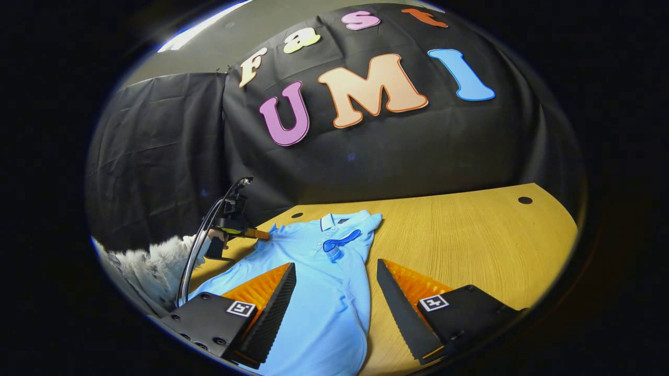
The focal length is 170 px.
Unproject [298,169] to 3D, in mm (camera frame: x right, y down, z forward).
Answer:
(-166, -120, 744)

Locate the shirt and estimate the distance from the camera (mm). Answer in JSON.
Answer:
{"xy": [324, 303], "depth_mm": 210}

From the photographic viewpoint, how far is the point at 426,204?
0.467 metres

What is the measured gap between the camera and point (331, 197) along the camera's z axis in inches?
28.86

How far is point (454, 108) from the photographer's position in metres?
0.374

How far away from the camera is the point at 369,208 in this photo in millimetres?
573

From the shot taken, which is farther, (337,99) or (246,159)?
(246,159)

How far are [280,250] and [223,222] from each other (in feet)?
0.555

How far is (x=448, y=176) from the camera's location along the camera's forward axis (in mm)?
477

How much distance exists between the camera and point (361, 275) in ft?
0.806

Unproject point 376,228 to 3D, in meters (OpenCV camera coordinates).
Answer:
(0.102, 0.100, 0.394)

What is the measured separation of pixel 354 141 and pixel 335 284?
526mm

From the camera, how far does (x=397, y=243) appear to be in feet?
1.074

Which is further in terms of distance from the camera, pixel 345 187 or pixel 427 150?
pixel 345 187

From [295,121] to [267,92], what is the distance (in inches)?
11.04

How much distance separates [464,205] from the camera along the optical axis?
374 millimetres

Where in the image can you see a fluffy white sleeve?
[152, 261]

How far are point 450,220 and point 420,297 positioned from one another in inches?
13.91

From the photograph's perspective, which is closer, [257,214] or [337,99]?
[337,99]
